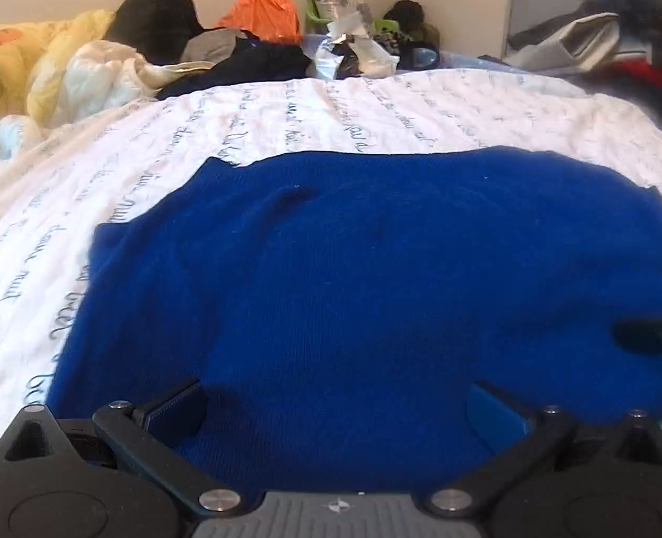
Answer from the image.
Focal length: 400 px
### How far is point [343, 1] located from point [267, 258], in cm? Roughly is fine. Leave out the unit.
246

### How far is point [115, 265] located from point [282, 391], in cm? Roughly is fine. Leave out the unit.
12

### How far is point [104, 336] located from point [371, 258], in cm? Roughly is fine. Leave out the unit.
14

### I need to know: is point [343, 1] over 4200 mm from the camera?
No.

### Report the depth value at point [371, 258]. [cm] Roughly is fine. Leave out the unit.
20

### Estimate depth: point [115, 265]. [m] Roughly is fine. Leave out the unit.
0.19

